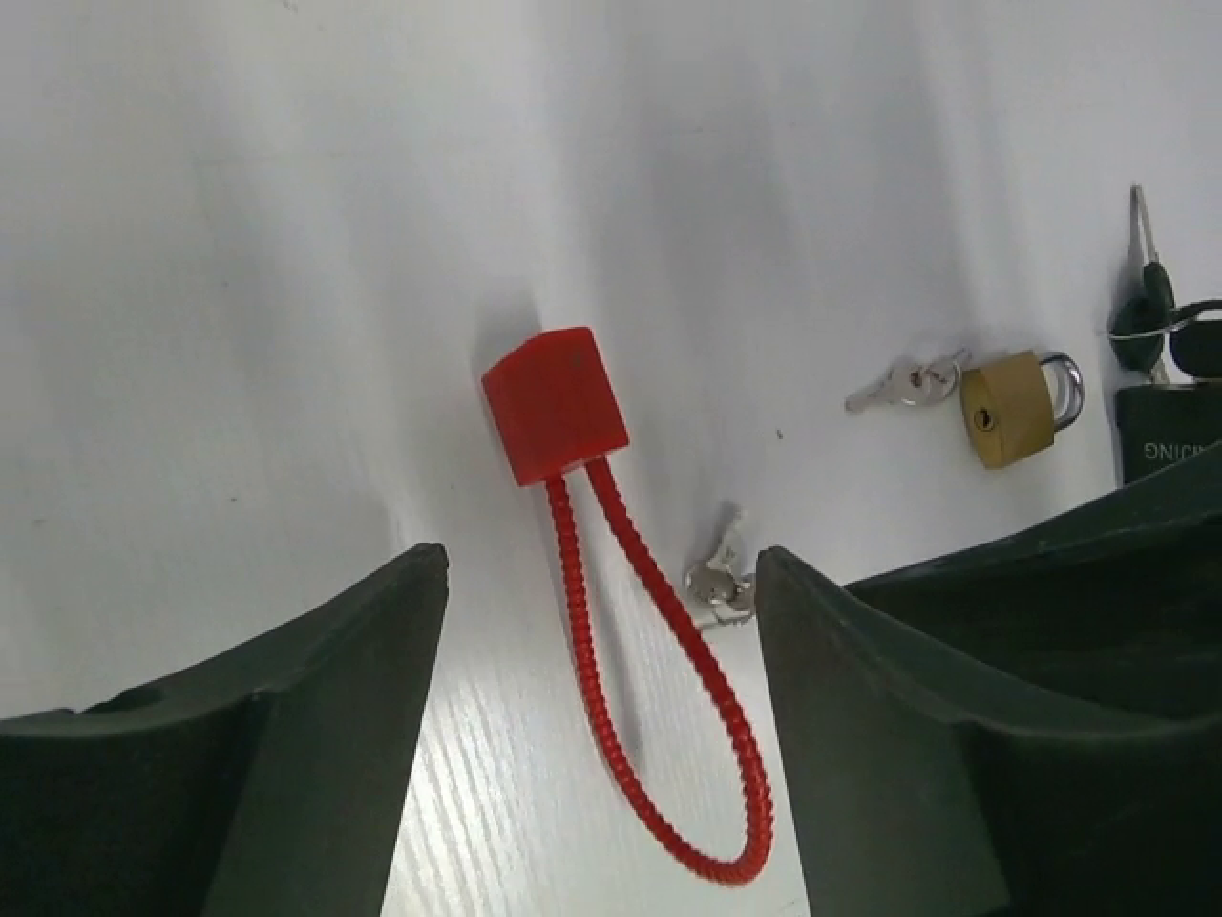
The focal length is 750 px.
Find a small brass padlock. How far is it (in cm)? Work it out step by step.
Position in the image: (1012, 419)
Endpoints: (1009, 358), (1040, 449)
Apparent size = √((1040 − 1009)² + (449 − 358)²) = 96 px
Physical size ≈ 3.5 cm
Distance = focal length × physical size / apparent size = 750 × 3.5 / 96 = 27.3 cm
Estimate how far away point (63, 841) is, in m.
0.05
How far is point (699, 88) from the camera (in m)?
0.22
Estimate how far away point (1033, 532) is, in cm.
13.4
